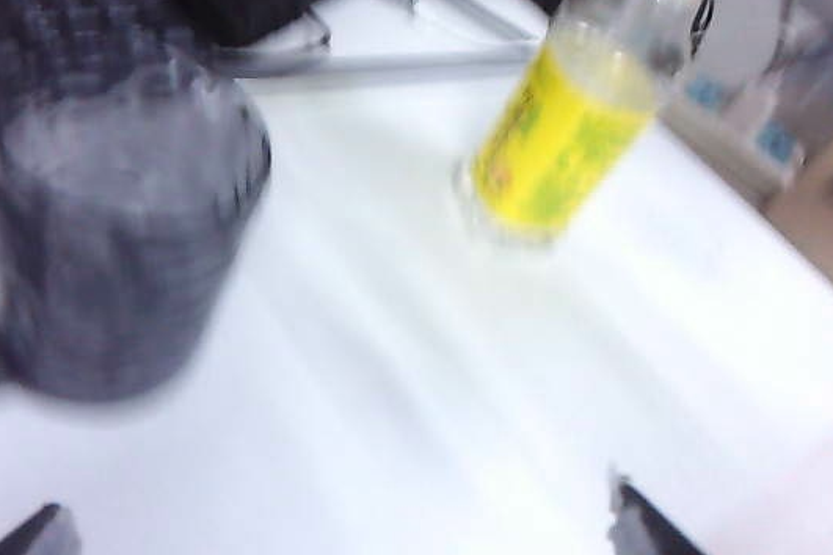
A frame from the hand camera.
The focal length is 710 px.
How far ahead along the tool axis is the cup located at (115, 248) from the TCP? Use inches. Digits only.
=> 3.7
Relative to the hand, does the cup located at (115, 248) fall on the left or right?
=> left
